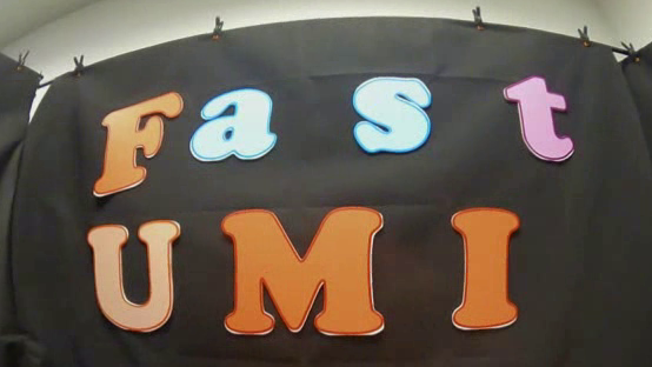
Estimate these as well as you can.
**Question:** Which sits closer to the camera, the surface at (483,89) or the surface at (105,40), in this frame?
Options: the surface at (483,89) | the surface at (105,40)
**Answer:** the surface at (483,89)

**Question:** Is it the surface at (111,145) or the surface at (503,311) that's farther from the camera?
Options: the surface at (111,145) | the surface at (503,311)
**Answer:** the surface at (111,145)

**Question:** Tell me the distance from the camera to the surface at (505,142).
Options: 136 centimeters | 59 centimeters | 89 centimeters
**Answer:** 89 centimeters

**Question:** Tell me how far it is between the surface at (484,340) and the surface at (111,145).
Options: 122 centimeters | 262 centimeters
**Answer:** 122 centimeters

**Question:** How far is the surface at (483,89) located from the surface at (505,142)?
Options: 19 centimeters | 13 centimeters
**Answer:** 19 centimeters

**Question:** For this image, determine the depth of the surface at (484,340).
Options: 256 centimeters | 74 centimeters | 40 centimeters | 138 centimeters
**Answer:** 74 centimeters

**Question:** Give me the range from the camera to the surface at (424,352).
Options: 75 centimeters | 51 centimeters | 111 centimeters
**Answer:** 75 centimeters

